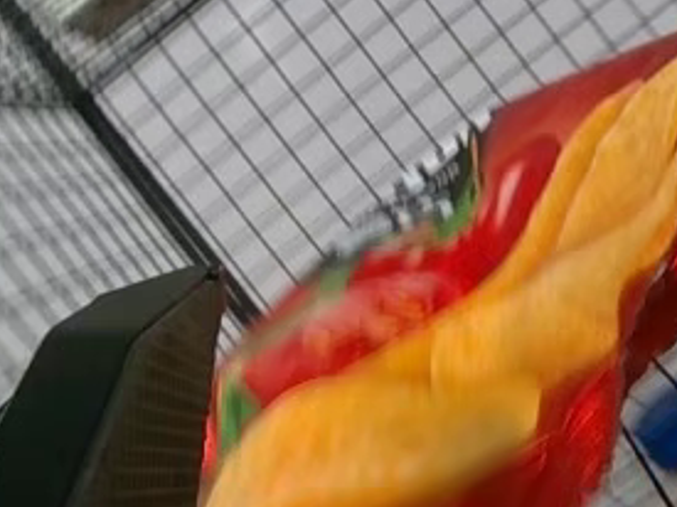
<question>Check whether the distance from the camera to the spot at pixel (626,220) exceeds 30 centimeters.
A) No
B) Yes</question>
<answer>A) No</answer>
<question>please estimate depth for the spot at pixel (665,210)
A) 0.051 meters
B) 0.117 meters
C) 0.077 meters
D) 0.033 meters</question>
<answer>B) 0.117 meters</answer>
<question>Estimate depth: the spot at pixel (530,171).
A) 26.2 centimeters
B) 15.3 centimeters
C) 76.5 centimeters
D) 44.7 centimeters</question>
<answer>B) 15.3 centimeters</answer>
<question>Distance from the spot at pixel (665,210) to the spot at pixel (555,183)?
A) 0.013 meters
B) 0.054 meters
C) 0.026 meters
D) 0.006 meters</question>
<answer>C) 0.026 meters</answer>
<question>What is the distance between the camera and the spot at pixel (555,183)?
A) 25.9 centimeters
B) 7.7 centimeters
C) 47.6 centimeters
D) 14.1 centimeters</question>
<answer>D) 14.1 centimeters</answer>
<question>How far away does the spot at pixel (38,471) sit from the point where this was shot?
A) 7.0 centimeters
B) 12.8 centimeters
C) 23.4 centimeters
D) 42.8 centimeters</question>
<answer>A) 7.0 centimeters</answer>
